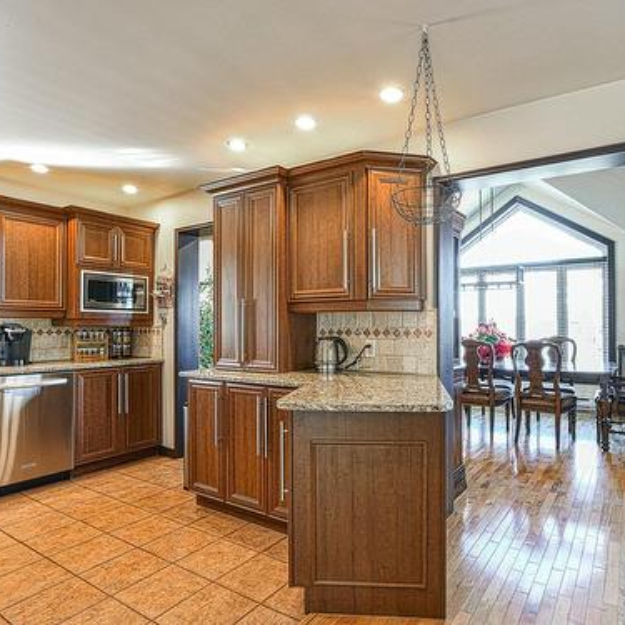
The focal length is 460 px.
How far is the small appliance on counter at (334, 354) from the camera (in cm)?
336.3
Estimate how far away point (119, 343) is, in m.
4.887
